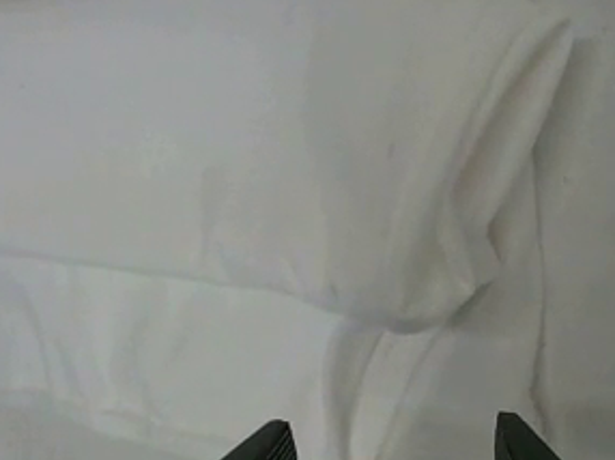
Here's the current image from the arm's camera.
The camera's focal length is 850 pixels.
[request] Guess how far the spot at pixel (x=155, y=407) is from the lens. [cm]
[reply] The depth of the spot at pixel (x=155, y=407) is 26.5 centimetres.
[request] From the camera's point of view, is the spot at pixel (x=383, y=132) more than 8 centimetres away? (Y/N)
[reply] Y
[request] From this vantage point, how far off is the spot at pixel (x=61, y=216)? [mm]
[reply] The spot at pixel (x=61, y=216) appears at a camera distance of 283 millimetres.
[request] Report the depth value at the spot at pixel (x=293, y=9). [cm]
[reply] The distance between the lens and the spot at pixel (x=293, y=9) is 21.1 centimetres.
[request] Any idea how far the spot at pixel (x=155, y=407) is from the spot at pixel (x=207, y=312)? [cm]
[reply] In the real scene, the spot at pixel (x=155, y=407) and the spot at pixel (x=207, y=312) are separated by 4.2 centimetres, point to point.
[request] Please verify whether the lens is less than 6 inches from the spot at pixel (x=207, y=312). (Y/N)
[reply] N
